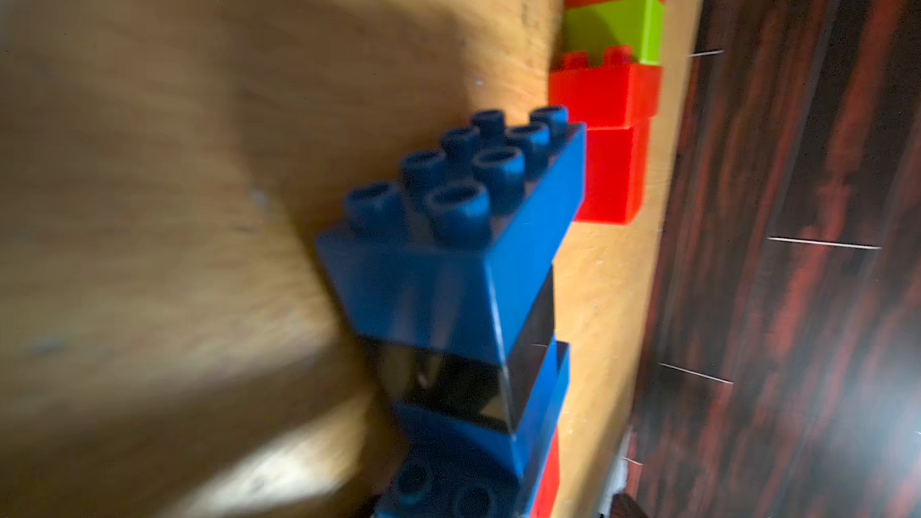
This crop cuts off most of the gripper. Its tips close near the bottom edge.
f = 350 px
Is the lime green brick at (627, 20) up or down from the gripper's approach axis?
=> Up.
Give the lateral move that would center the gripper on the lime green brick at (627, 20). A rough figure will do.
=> Right: 5 centimeters.
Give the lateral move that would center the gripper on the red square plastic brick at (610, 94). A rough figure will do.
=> Right: 4 centimeters.
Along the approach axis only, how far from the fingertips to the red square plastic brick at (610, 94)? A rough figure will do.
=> About 8 centimeters.
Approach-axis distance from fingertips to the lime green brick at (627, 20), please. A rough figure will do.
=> About 9 centimeters.
